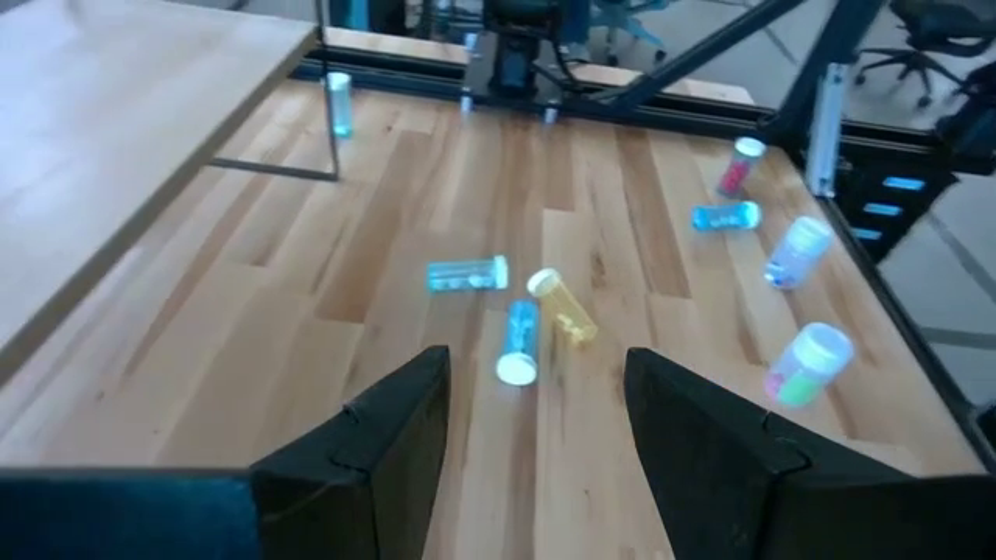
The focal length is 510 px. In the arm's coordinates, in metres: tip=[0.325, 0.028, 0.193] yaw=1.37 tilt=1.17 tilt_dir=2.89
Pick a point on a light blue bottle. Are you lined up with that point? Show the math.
Light blue bottle: at (458, 274)
Where the gripper would land if it went straight down: below the picture
Gap right in the picture ≈ -0.026 m
Gap up in the picture ≈ 0.233 m
Picture right, in the arm's axes = (cos(yaw), sin(yaw)) = (cos(1.37), sin(1.37)) = (0.199, 0.980)
Picture up, in the arm's axes = (-sin(yaw), cos(yaw)) = (-0.980, 0.199)
Move = gap right · picture right + gap up · picture up = -0.026 · (0.199, 0.980) + 0.233 · (-0.980, 0.199) = (-0.234, 0.021) m
Target = tip + move = (0.325, 0.028) + (-0.234, 0.021) = (0.091, 0.049) m
Distance to move = √((-0.234)² + 0.021²) = 0.235 m
Lined up (within 0.02 m)? 0.235 ≥ 0.02, so no
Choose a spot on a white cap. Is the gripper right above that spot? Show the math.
White cap: at (517, 366)
Where the gripper would land if it went straight down: below the picture
Gap right in the picture ≈ 0.020 m
Gap up in the picture ≈ 0.146 m
Picture right, in the arm's axes = (cos(yaw), sin(yaw)) = (cos(1.37), sin(1.37)) = (0.199, 0.980)
Picture up, in the arm's axes = (-sin(yaw), cos(yaw)) = (-0.980, 0.199)
Move = gap right · picture right + gap up · picture up = 0.020 · (0.199, 0.980) + 0.146 · (-0.980, 0.199) = (-0.139, 0.049) m
Target = tip + move = (0.325, 0.028) + (-0.139, 0.049) = (0.186, 0.077) m
Distance to move = √((-0.139)² + 0.049²) = 0.147 m
Lined up (within 0.02 m)? 0.147 ≥ 0.02, so no
